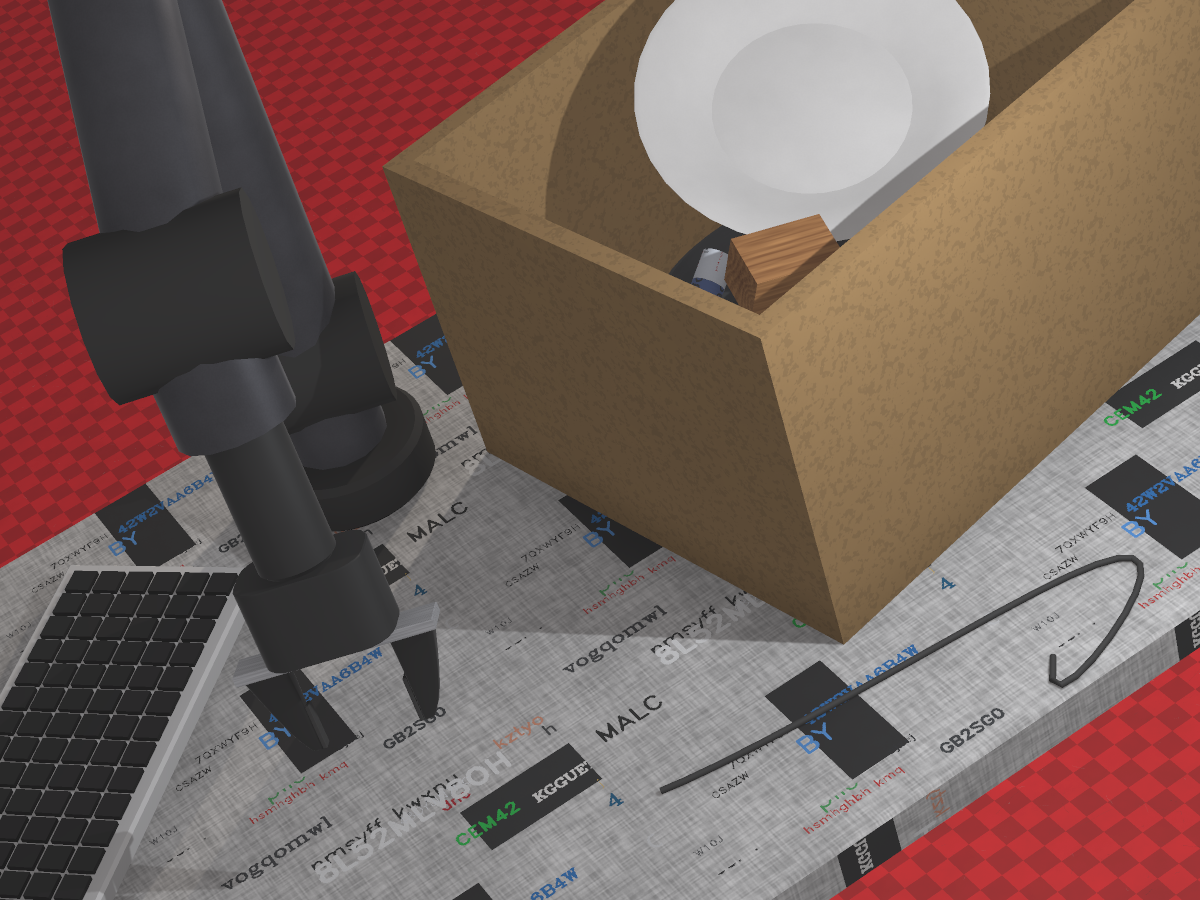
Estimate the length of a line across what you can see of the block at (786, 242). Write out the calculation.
Physical size ≈ 6.2 cm
Endpoints: (730, 289), (819, 215)
Size in pixels = √((819 - 730)² + (289 - 215)²) = 116 px
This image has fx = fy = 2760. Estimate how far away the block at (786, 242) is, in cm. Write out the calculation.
Distance = focal length × physical size / size in pixels = 2760 × 6.2 / 116 = 147.5 cm
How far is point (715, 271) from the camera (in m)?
1.50
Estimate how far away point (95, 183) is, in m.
1.31
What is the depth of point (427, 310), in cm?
337.6
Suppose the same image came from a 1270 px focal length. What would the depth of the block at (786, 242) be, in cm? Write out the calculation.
Distance = focal length × physical size / size in pixels = 1270 × 6.2 / 116 = 67.9 cm
